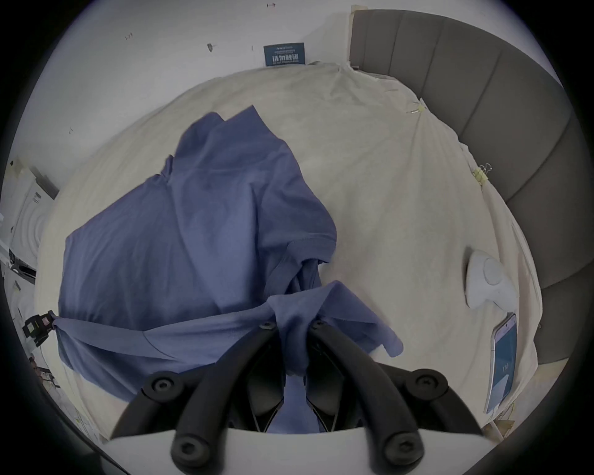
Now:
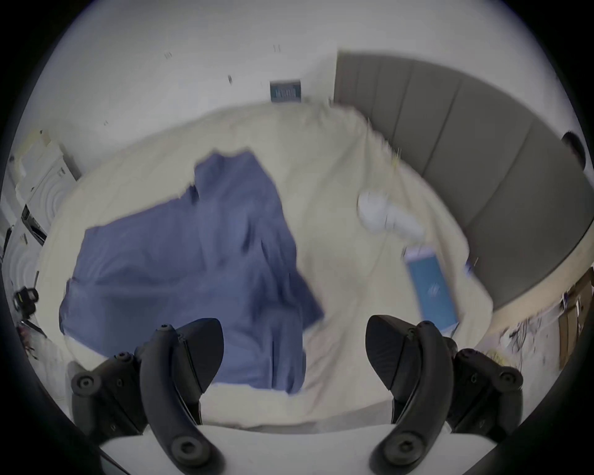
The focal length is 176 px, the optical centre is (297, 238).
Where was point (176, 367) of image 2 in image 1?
on the gripper
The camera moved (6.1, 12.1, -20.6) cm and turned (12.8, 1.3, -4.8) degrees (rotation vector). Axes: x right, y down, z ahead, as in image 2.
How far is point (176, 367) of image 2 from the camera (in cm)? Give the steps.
Match in image 1: it moves with the camera, so can't triangulate
Estimated depth ~ 4.7 cm
